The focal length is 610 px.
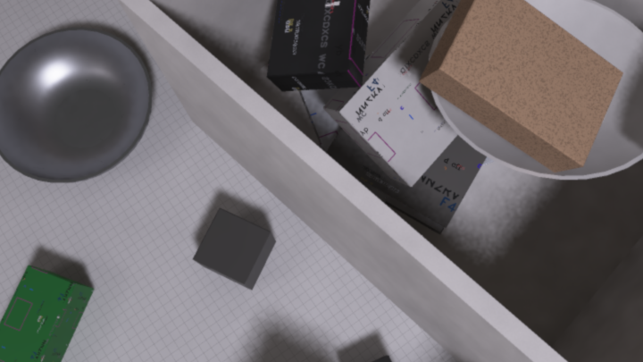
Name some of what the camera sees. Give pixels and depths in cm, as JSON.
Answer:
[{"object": "bowl", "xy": [69, 105], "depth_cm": 60.9}, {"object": "box", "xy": [320, 31], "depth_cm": 47.2}]

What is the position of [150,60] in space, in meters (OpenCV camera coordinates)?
(-0.174, -0.123, 0.625)

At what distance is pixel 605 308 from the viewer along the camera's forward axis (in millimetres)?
489

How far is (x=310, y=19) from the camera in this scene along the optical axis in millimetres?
479

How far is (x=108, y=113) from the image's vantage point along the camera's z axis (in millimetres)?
606

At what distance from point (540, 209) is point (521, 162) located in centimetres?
15.8

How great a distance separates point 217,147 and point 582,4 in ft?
1.13

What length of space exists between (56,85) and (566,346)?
532 mm

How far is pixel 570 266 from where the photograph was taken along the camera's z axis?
1.820 feet

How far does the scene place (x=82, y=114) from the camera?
1.988 feet

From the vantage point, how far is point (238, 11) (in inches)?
19.88

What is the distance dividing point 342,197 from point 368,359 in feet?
0.77

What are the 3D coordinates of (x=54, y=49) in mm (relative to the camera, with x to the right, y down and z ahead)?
(-262, -129, 601)

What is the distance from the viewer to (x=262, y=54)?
595 mm

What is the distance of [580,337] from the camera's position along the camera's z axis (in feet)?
1.60
